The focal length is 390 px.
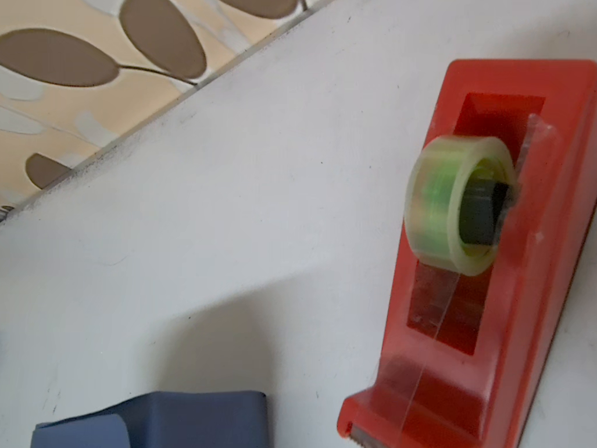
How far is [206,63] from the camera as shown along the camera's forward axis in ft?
1.530

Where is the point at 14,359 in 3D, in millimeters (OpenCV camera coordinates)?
(-331, 158, 557)

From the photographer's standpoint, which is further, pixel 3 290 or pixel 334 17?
pixel 3 290

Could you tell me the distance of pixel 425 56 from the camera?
0.252 m

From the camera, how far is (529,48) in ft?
0.658

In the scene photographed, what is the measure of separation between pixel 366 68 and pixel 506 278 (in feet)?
0.688

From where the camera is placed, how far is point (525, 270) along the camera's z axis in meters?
0.112

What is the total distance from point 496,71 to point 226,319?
24.6cm

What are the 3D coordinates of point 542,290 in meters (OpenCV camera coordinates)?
(0.088, 0.022, 0.124)

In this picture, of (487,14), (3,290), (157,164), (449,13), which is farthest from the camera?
(3,290)

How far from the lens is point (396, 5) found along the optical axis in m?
0.285

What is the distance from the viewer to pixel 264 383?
0.865ft

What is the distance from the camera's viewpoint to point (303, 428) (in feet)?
0.759

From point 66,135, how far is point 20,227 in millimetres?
173

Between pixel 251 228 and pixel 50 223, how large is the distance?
40.5 cm

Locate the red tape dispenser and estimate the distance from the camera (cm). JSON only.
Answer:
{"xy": [548, 260], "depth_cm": 12.1}

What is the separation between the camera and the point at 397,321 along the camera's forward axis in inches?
5.85

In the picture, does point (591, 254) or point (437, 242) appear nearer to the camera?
point (437, 242)
